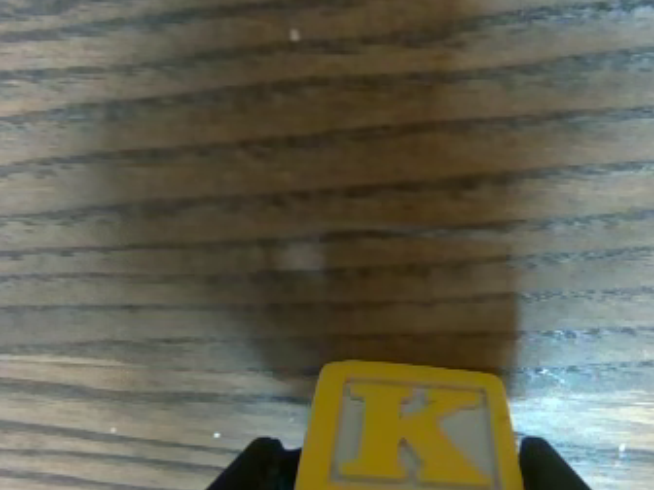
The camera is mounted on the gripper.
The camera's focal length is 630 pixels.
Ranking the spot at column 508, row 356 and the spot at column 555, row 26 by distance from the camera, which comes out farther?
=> spot at column 508, row 356
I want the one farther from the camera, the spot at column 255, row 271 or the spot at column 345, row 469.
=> spot at column 255, row 271
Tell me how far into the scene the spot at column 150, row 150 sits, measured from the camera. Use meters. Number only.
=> 0.09
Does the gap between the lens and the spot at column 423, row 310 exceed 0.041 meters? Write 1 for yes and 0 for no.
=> 1
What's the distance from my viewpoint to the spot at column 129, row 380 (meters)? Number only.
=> 0.11
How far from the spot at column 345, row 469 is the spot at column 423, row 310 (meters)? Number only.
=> 0.03
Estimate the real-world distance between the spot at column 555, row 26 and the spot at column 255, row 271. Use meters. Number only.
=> 0.06
